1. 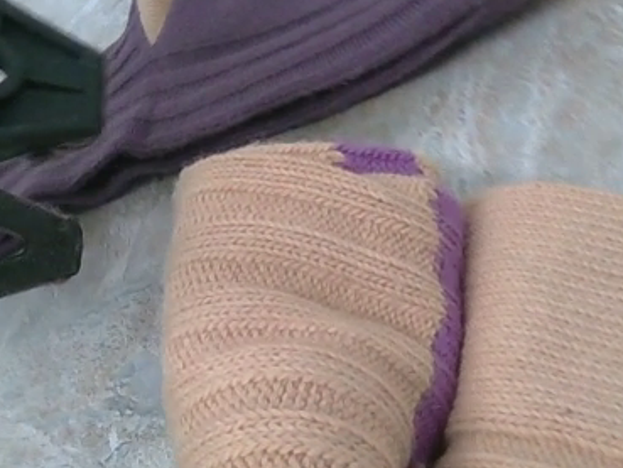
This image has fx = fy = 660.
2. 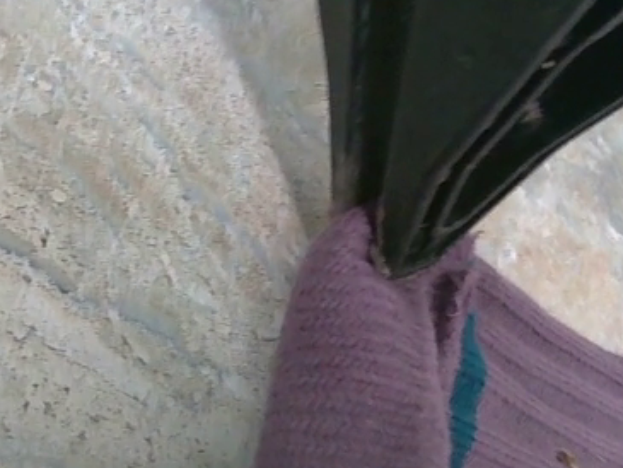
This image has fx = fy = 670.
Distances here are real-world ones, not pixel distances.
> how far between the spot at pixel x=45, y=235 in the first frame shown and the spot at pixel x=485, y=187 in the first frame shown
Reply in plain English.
I get 12.1 centimeters.
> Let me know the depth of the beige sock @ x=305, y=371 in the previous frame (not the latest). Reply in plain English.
Looks like 8.3 centimeters.
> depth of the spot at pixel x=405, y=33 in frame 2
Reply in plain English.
9.5 centimeters or so.
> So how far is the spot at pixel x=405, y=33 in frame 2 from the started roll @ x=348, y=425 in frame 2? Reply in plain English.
The distance is about 5.8 centimeters.
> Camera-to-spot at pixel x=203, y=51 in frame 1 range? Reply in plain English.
Depth: 21.1 centimeters.
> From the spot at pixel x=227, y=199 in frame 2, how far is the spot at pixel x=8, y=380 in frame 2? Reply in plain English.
5.4 centimeters
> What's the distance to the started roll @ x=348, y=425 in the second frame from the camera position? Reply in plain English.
It's 10.1 centimeters away.
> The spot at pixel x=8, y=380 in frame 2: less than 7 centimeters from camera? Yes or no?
No
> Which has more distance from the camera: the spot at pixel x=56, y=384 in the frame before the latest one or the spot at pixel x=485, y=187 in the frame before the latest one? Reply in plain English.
The spot at pixel x=56, y=384 in the frame before the latest one.
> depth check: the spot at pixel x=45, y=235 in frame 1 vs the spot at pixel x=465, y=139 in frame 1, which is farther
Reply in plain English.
The farther one is the spot at pixel x=45, y=235 in frame 1.
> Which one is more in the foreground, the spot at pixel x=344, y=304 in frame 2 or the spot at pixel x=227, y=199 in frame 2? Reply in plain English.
The closer one is the spot at pixel x=344, y=304 in frame 2.
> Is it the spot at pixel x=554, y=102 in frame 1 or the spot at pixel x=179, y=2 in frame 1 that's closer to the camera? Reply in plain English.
Pretty sure it's the spot at pixel x=554, y=102 in frame 1.
